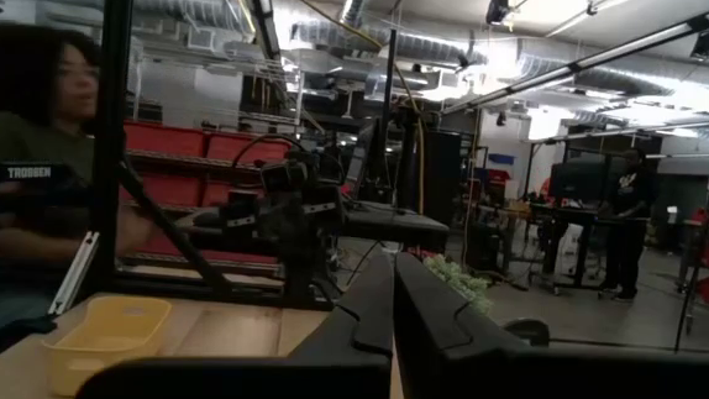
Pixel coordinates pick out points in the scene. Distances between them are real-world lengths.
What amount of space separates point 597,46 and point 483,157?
1.78 metres

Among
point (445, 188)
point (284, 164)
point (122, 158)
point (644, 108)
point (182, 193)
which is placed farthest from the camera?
point (644, 108)

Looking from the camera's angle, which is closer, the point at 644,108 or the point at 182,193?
the point at 182,193

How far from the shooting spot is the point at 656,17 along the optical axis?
4.06 metres

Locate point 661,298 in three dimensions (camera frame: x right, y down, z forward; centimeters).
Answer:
(342.0, 110.3, 452.0)

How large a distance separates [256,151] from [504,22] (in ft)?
10.78

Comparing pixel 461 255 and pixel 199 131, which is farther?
pixel 461 255

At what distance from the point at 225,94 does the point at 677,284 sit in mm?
5525

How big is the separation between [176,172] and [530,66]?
4182 millimetres

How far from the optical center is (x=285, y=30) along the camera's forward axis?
4.45 metres

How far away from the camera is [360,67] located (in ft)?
15.48

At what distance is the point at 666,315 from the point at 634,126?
2503 millimetres

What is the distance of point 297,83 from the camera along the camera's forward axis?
4.64m

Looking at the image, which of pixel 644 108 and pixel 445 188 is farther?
pixel 644 108

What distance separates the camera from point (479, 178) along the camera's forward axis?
4.80 metres

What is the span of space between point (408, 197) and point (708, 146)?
5523 millimetres

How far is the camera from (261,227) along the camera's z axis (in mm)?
569

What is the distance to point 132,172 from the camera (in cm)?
70.1

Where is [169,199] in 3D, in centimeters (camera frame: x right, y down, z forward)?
(-111.1, 0.1, 239.2)

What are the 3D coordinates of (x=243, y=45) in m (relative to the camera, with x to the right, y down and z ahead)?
(-1.258, -1.753, 4.561)

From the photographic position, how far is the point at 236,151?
250.0 cm

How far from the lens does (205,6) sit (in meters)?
4.16

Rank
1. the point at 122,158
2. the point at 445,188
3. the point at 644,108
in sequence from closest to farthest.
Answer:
the point at 122,158 < the point at 445,188 < the point at 644,108
